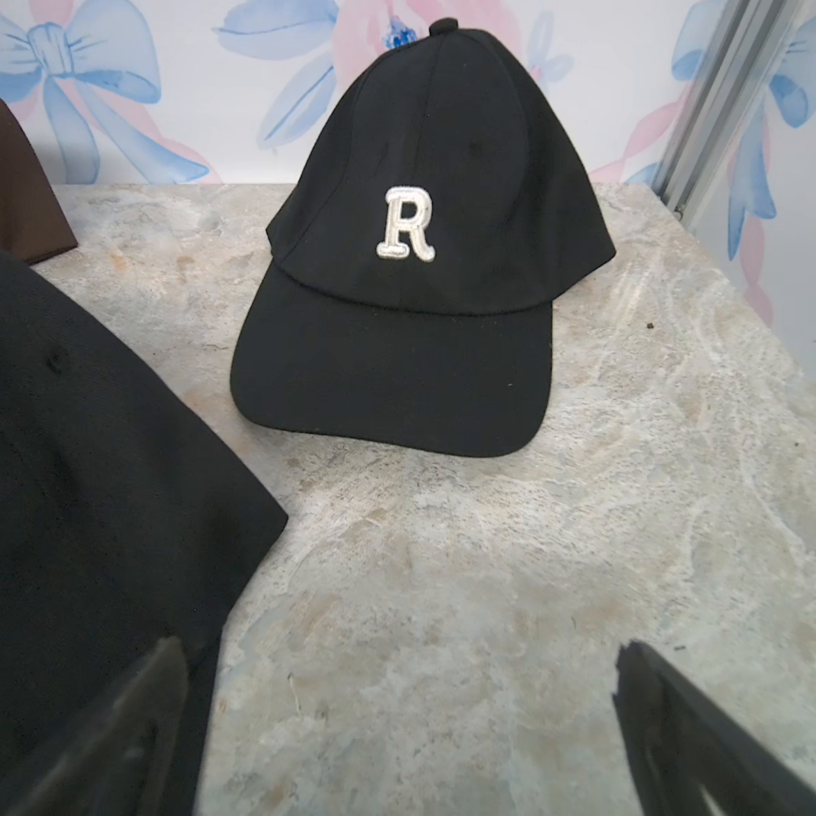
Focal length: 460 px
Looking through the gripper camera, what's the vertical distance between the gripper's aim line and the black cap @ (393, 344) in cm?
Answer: Up 1.2 centimeters.
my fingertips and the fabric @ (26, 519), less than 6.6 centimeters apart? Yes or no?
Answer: No.
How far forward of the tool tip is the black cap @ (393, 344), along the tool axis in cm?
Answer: 15.5 centimeters.
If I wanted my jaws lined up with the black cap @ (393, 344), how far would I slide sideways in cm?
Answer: Left 0.9 centimeters.
